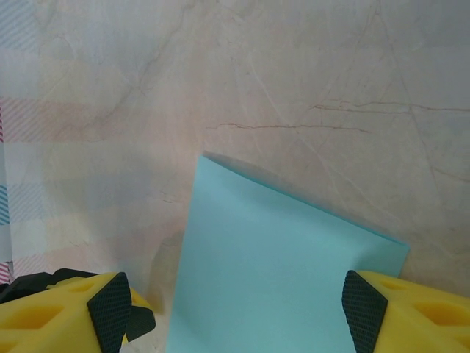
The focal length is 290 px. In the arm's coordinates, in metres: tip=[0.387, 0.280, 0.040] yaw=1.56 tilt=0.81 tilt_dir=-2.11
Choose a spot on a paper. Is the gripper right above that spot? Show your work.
Paper: at (266, 257)
Spot straight below the gripper: (284, 261)
Error right in the image ≈ -0.009 m
Error up in the image ≈ -0.001 m
Image right, in the arm's axes = (cos(yaw), sin(yaw)) = (cos(1.56), sin(1.56)) = (0.011, 1.000)
Image up, in the arm's axes = (-sin(yaw), cos(yaw)) = (-1.000, 0.011)
Move = error right × image right + error up × image up = -0.009 × (0.011, 1.000) + (-0.001) × (-1.000, 0.011) = (0.001, -0.009) m
Target = tip + move = (0.387, 0.280) + (0.001, -0.009) = (0.388, 0.271) m
Distance to move = √(0.001² + (-0.009)²) = 0.009 m
Lined up (within 0.02 m)? 0.009 < 0.02, so yes
